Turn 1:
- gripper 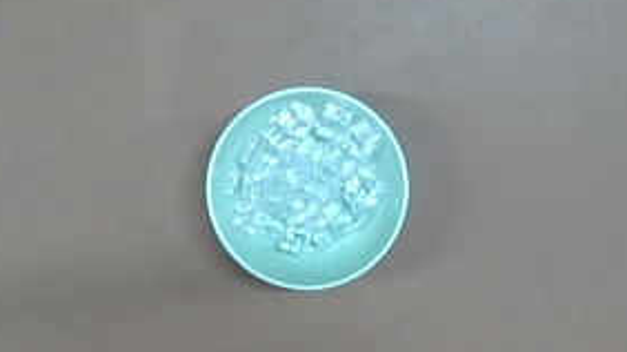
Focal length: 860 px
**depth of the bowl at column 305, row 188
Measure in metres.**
0.600 metres

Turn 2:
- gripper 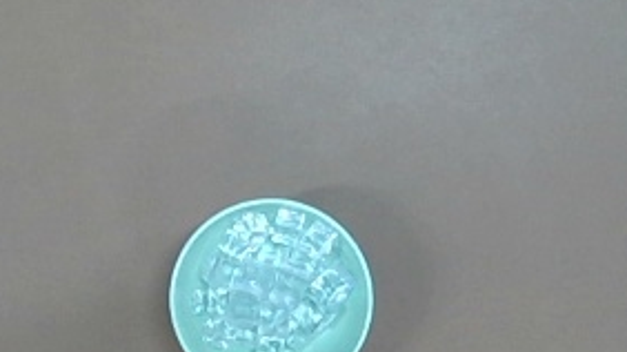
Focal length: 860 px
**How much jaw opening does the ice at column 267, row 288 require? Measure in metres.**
0.098 metres

